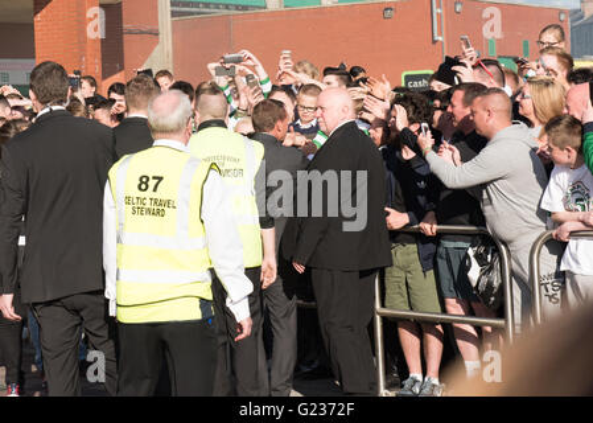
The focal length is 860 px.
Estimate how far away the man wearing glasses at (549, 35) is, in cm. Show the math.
Opposite edges: (536, 41), (566, 41)
Actual span ≈ 28.7 cm
Span in the image = 566 − 536 = 30 px
Distance from the camera = focal length × actual span ÷ span in the image = 860 × 28.7 ÷ 30 = 822.7 cm
